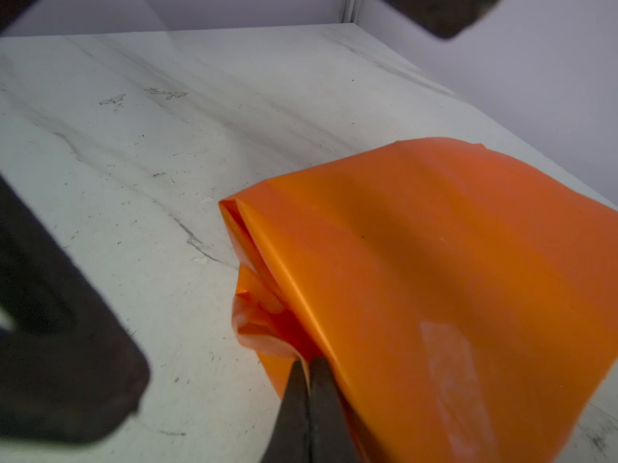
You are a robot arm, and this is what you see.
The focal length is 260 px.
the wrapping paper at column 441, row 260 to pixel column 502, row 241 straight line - 4.1 cm
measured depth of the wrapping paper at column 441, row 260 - 11.7 cm
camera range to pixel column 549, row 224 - 14.5 cm
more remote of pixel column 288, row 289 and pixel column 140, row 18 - pixel column 140, row 18
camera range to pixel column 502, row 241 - 13.2 cm
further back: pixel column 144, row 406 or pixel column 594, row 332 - pixel column 144, row 406
